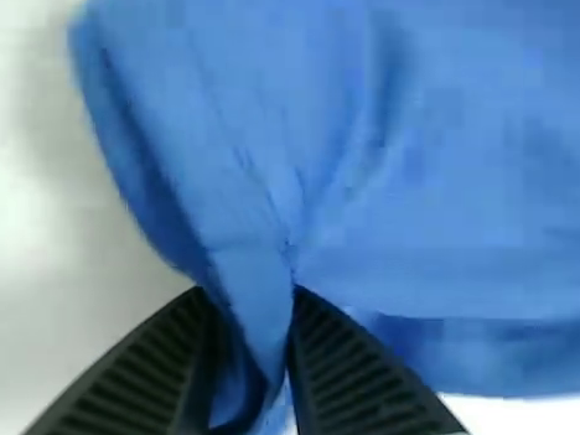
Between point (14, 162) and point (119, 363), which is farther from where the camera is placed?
point (14, 162)

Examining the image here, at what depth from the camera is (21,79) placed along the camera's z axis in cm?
13.8

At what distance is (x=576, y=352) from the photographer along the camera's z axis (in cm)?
16.9

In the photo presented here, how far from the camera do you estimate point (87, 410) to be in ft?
0.284

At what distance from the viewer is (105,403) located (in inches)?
3.47

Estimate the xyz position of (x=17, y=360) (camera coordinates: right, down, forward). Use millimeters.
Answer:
(-86, 45, 177)

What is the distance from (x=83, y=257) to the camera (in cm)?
16.2

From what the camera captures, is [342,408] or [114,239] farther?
[114,239]

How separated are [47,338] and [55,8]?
0.325 ft

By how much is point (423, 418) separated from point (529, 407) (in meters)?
0.140

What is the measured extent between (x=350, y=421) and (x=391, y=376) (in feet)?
0.042

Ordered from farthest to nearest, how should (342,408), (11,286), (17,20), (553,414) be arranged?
(553,414)
(11,286)
(17,20)
(342,408)

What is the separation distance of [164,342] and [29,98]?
0.252 ft

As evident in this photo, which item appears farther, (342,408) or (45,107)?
(45,107)

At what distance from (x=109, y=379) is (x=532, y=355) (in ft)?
0.421

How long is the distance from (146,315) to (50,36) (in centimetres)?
8.4

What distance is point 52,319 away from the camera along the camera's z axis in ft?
0.561

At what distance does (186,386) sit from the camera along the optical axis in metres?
0.095

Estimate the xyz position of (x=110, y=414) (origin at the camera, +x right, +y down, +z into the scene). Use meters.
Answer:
(-0.027, 0.030, 0.086)

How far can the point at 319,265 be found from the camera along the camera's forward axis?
0.146m

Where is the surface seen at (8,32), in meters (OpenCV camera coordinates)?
(-0.067, -0.044, 0.133)

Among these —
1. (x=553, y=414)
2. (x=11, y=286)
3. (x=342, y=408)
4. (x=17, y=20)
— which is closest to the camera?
(x=342, y=408)

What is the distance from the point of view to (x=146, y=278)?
0.167 meters
